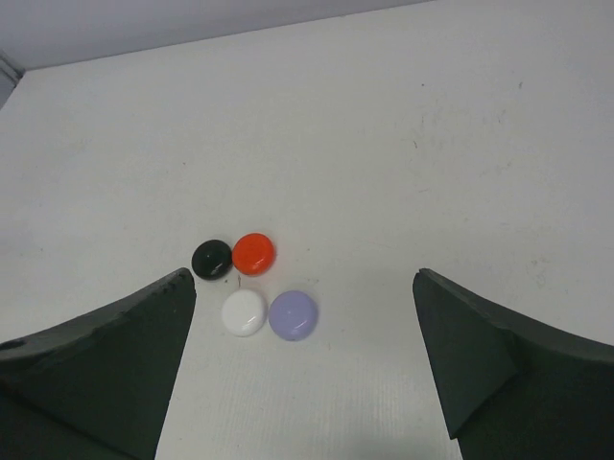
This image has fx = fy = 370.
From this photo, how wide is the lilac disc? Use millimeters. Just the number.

47

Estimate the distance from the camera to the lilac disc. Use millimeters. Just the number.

367

